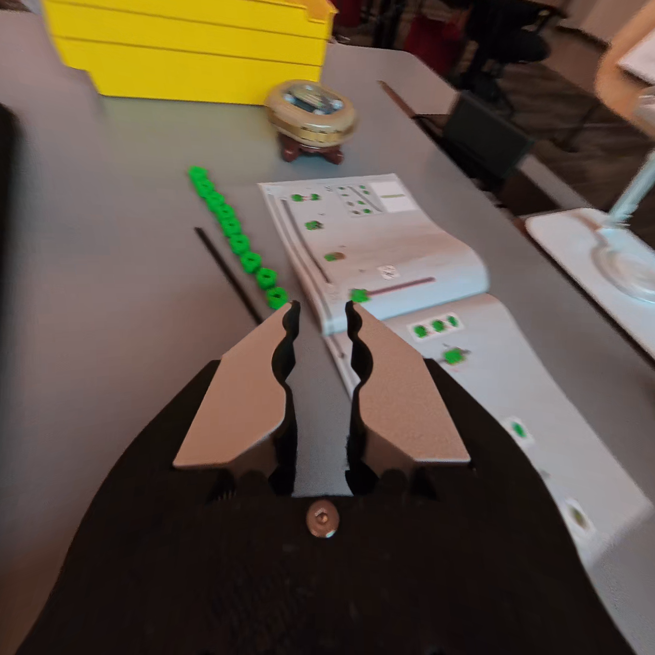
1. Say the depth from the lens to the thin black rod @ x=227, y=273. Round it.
23 cm or so.
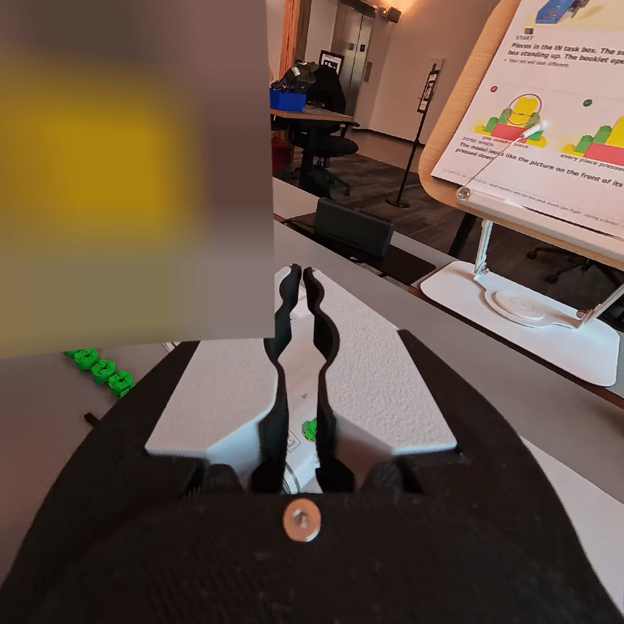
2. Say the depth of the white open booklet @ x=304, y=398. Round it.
25 cm or so.
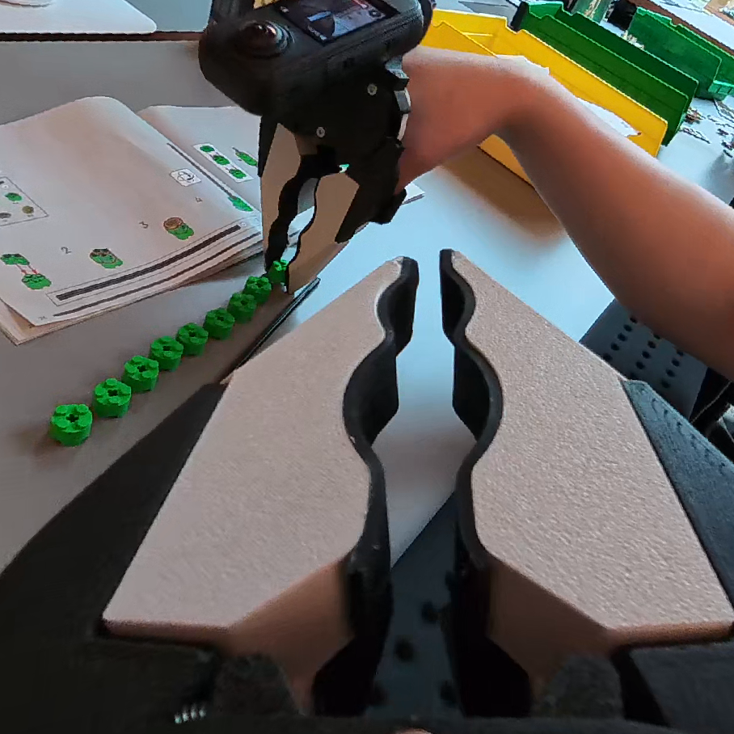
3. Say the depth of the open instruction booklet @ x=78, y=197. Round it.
43 cm or so.
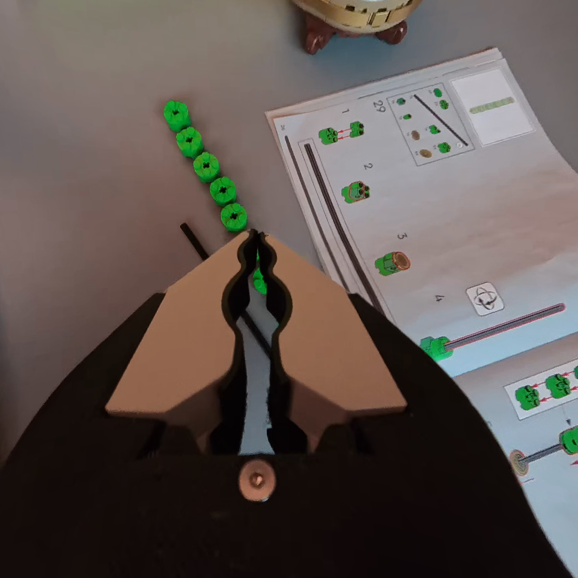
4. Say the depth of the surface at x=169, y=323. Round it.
8 cm or so.
